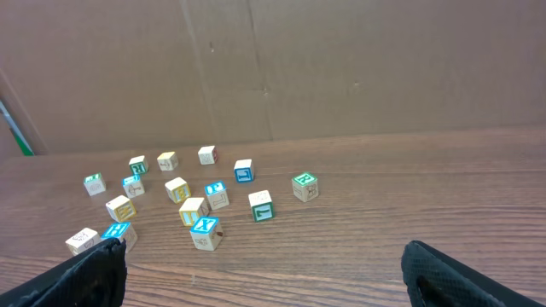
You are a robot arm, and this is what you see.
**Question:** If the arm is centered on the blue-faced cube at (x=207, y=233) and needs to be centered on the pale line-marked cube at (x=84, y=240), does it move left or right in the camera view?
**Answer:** Left

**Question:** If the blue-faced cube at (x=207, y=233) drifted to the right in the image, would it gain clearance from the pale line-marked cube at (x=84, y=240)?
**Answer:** Yes

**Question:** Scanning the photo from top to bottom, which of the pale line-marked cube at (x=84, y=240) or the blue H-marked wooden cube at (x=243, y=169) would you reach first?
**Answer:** The blue H-marked wooden cube

